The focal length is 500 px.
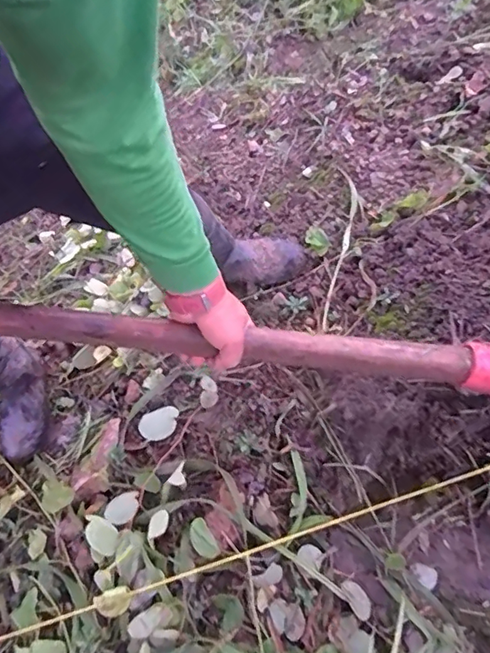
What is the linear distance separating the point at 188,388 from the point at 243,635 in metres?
0.43

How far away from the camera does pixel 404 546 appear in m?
0.75

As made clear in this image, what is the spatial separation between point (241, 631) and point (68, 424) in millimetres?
519

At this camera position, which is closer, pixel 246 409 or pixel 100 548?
pixel 100 548

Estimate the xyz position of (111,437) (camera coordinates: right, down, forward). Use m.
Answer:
(-0.259, 0.207, 0.959)

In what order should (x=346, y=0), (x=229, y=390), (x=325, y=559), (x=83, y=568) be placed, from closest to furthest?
(x=325, y=559) < (x=83, y=568) < (x=229, y=390) < (x=346, y=0)

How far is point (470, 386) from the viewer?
2.153ft

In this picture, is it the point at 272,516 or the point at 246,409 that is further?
the point at 246,409

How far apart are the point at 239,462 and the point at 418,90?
3.451 ft

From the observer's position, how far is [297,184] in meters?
1.26

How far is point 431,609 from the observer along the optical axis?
71.0 cm

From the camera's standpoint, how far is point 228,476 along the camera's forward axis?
33.22 inches

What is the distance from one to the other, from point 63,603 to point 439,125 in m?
1.25

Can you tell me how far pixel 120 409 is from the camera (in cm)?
103.8

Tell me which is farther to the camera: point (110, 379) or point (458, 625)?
point (110, 379)

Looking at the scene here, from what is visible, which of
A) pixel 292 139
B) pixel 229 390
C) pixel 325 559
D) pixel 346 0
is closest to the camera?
pixel 325 559

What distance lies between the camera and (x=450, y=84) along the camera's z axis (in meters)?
1.25

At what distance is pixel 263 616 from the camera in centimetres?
75.7

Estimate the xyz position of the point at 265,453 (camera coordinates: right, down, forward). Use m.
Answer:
(0.029, 0.210, 0.874)

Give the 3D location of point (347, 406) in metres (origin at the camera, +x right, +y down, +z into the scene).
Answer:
(0.144, 0.112, 0.749)

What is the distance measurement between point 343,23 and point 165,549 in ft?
5.69

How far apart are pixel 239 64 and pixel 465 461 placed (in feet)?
5.32

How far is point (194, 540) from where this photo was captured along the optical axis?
0.77 meters
